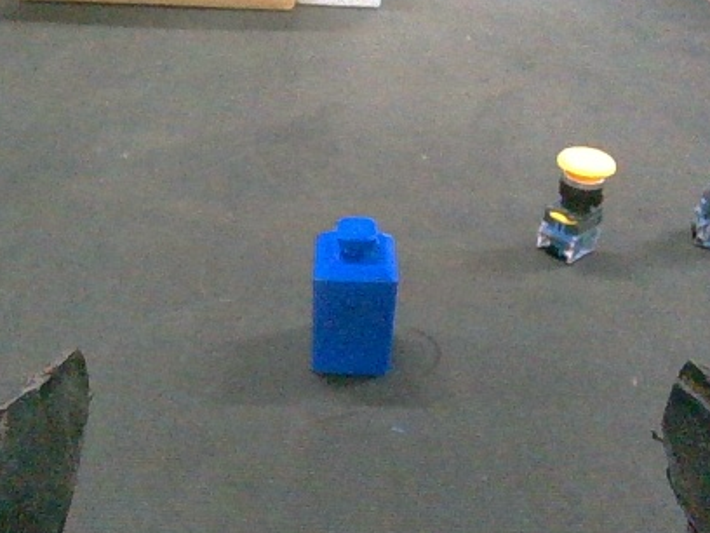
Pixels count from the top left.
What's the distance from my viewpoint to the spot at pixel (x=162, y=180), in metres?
0.621 metres
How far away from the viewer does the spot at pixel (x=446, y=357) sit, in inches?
17.2 inches
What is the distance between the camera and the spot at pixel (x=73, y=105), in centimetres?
75.7 centimetres
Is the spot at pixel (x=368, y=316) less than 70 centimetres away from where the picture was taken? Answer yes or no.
yes
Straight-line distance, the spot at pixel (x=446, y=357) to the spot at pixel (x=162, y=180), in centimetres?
32.3 centimetres
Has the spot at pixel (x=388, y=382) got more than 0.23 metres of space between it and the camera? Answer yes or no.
yes
